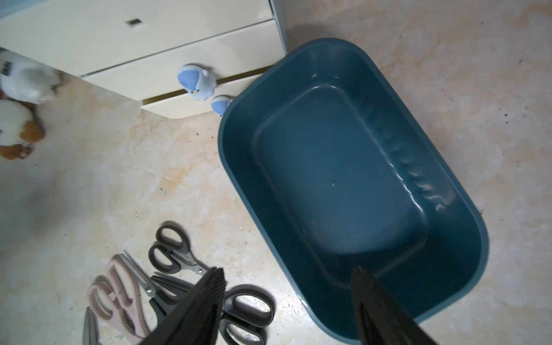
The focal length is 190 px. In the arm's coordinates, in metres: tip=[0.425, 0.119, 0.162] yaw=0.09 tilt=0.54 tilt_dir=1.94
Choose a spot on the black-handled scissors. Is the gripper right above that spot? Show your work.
Black-handled scissors: at (175, 250)
Where the gripper would land: (302, 220)
Gap right in the image ≈ -0.174 m
Gap up in the image ≈ -0.046 m
Image right, in the arm's axes = (cos(yaw), sin(yaw)) = (cos(0.09), sin(0.09)) = (0.996, 0.090)
Image up, in the arm's axes = (-sin(yaw), cos(yaw)) = (-0.090, 0.996)
Move = gap right × image right + gap up × image up = -0.174 × (0.996, 0.090) + (-0.046) × (-0.090, 0.996) = (-0.169, -0.061) m
New position = tip + move = (0.425, 0.119) + (-0.169, -0.061) = (0.256, 0.058) m
Distance to move = √((-0.169)² + (-0.061)²) = 0.180 m
Lined up (within 0.02 m)? 0.180 ≥ 0.02, so no
